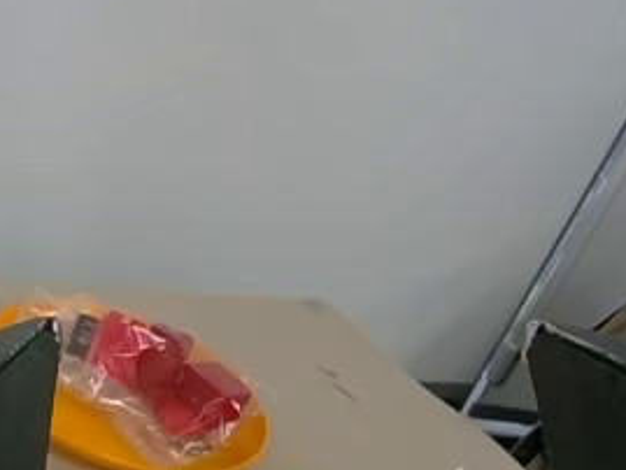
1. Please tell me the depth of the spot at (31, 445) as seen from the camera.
8.8 cm
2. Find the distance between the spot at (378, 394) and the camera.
76.6 cm
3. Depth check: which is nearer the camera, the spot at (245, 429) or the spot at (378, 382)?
the spot at (245, 429)
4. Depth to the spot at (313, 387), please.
72.2 cm
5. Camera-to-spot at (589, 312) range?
148.0 cm
